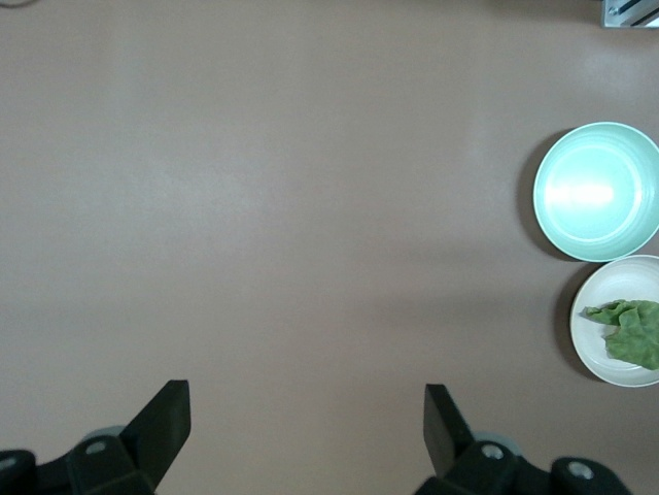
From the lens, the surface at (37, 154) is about 0.573 meters away.
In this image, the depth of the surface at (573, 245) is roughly 0.583 meters.
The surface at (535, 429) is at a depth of 0.618 meters.
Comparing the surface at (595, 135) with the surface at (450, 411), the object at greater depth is the surface at (595, 135).
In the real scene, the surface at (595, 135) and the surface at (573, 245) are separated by 0.162 meters, point to point.
